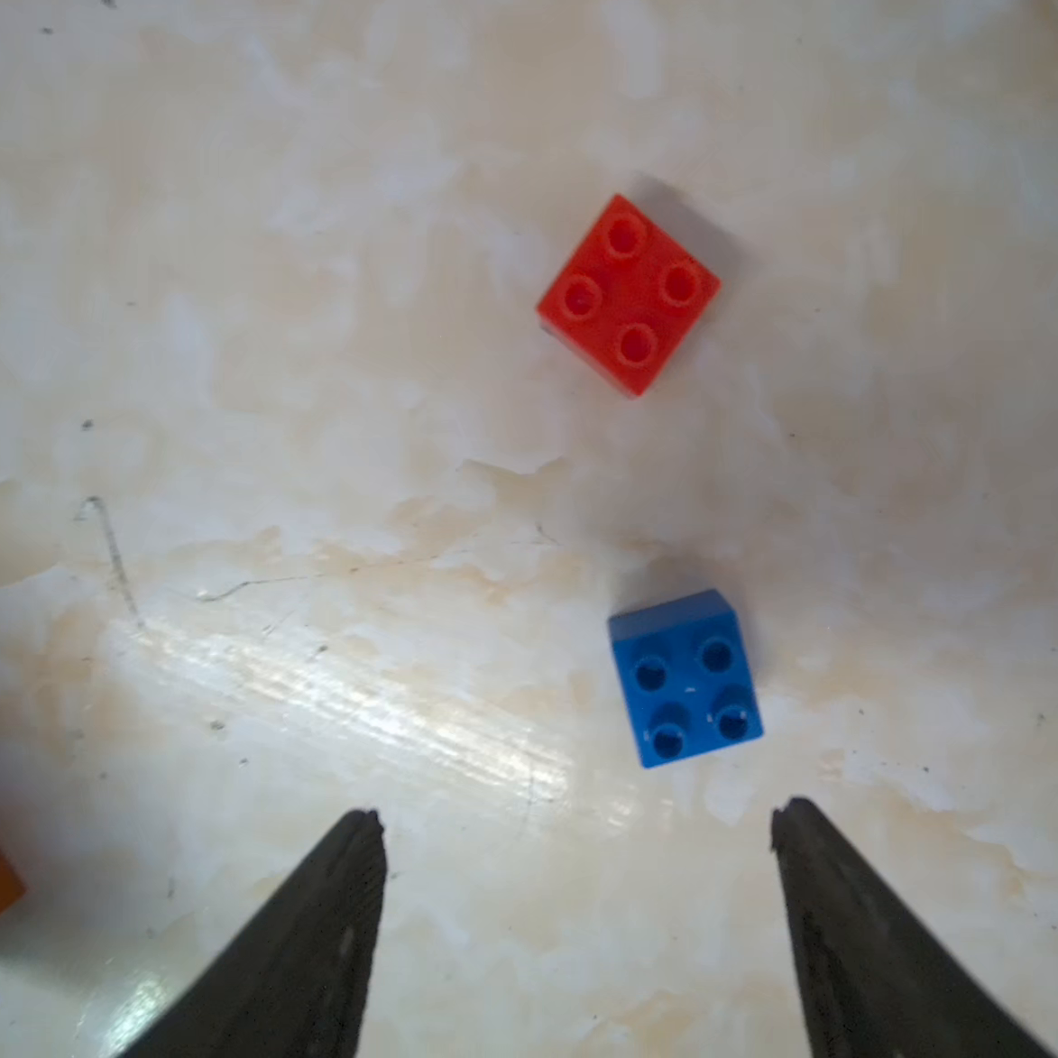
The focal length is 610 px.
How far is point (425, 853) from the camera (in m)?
0.174
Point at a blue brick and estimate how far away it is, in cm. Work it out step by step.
Location: (685, 678)
Opposite edges: (624, 694), (748, 661)
Size in pixels = sqrt((748 - 624)**2 + (694 - 661)**2) = 128 px
True size ~ 3.1 cm
Depth = focal length * true size / size in pixels = 610 * 3.1 / 128 = 14.8 cm
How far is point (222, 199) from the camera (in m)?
0.160
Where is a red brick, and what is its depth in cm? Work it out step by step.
Location: (630, 292)
Opposite edges: (583, 358), (671, 237)
Size in pixels = sqrt((671 - 583)**2 + (358 - 237)**2) = 150 px
True size ~ 3.4 cm
Depth = focal length * true size / size in pixels = 610 * 3.4 / 150 = 13.8 cm
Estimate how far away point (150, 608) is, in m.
0.169
